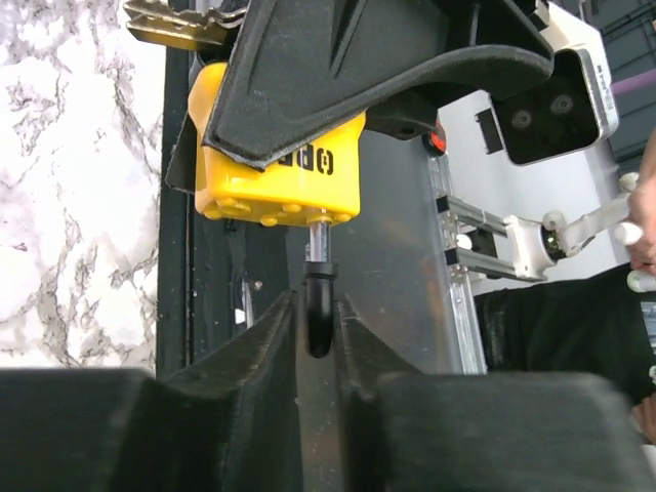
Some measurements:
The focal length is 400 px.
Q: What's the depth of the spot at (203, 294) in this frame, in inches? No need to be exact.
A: approximately 16 in
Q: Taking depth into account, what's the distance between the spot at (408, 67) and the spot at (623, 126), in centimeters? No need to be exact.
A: approximately 226 cm
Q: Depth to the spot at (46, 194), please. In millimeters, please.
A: approximately 339 mm
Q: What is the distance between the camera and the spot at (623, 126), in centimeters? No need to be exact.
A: approximately 186 cm
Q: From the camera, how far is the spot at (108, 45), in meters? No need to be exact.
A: approximately 0.41 m
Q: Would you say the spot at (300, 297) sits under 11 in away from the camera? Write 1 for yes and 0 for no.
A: 0
